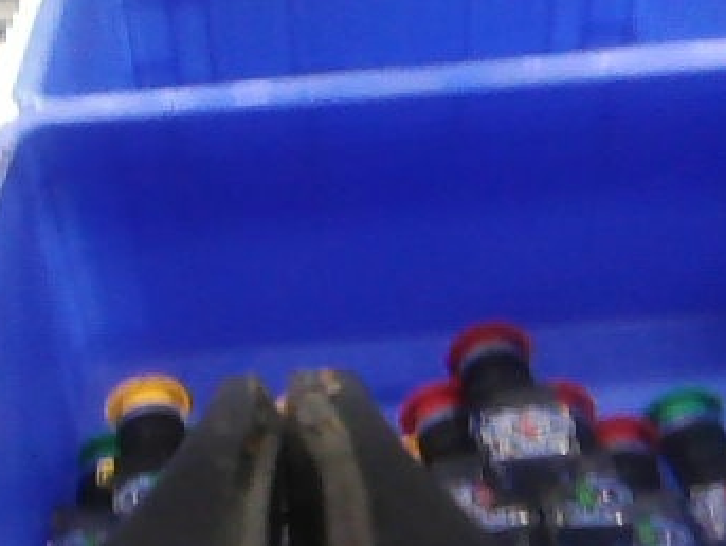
pixel (147, 187) z distance from camera: 19.1 inches
pixel (608, 47) depth (from camera): 32.1 inches
viewer distance to pixel (193, 41): 30.9 inches
distance from camera to pixel (602, 492): 16.7 inches
